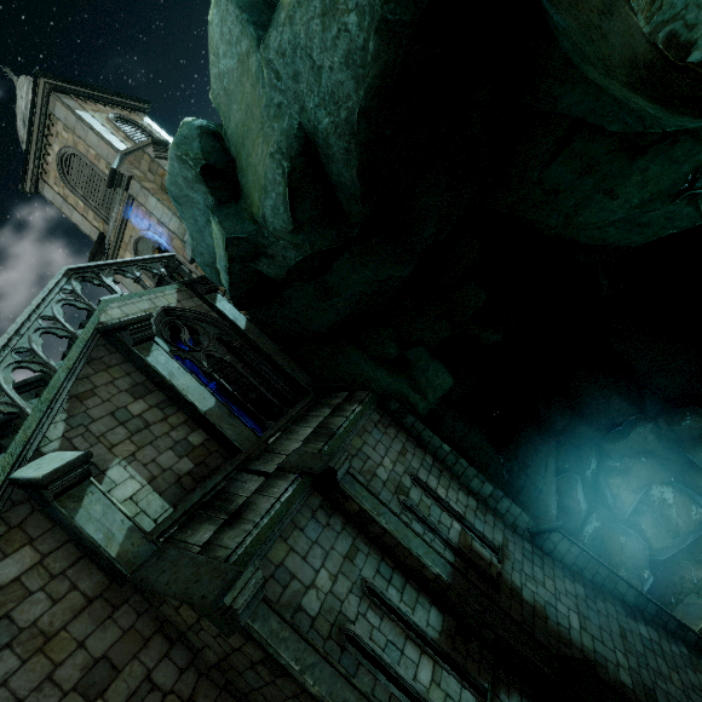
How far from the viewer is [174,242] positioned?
16.7 m

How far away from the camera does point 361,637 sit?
649cm

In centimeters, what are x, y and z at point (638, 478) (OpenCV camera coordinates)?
(1240, 554, 1640)

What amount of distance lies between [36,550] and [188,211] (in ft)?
22.2

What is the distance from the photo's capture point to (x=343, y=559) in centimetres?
734

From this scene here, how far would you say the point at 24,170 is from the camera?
1936 centimetres

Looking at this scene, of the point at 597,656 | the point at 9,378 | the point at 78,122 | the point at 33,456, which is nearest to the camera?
the point at 33,456

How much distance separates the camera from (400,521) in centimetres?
808

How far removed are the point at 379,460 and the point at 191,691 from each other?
18.8 ft

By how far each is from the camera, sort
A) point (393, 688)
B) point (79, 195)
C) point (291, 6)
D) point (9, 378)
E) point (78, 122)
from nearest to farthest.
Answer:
1. point (291, 6)
2. point (393, 688)
3. point (9, 378)
4. point (78, 122)
5. point (79, 195)

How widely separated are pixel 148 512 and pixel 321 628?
12.1 feet

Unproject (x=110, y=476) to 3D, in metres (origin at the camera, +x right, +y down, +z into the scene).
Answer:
(-4.42, 2.32, 7.15)

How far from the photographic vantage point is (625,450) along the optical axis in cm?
1697

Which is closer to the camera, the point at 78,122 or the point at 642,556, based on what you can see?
the point at 642,556

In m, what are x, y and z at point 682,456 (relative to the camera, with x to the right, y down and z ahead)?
(14.40, 4.64, 16.53)

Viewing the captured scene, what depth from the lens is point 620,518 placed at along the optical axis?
54.4 ft

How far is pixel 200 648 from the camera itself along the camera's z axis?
19.1 ft

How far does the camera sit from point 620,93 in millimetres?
5027

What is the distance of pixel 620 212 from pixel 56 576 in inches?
481

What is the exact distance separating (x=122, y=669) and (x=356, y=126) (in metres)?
8.36

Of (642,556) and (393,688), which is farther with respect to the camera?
(642,556)

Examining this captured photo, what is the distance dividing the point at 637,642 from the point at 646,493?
8683 millimetres

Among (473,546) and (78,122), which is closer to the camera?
(473,546)
